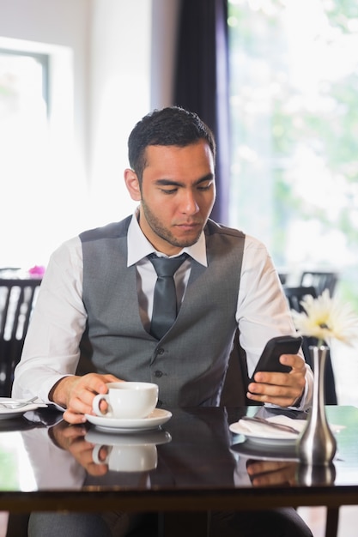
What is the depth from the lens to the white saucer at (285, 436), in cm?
187.4
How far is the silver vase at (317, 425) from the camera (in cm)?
173.2
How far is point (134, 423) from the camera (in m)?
1.910
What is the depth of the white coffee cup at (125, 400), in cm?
190.8
